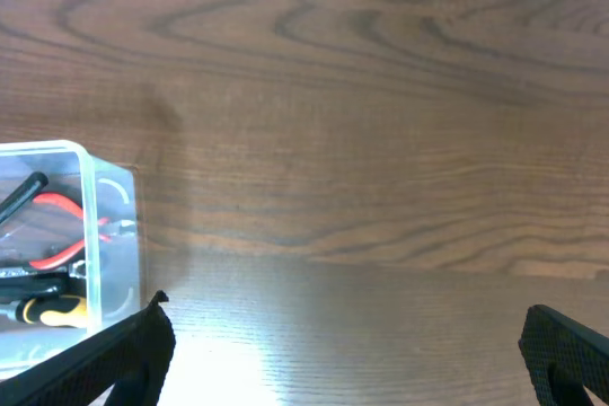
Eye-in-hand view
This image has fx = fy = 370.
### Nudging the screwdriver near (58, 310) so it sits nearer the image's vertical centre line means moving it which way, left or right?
right

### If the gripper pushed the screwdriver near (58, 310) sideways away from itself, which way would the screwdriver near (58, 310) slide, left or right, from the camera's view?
left

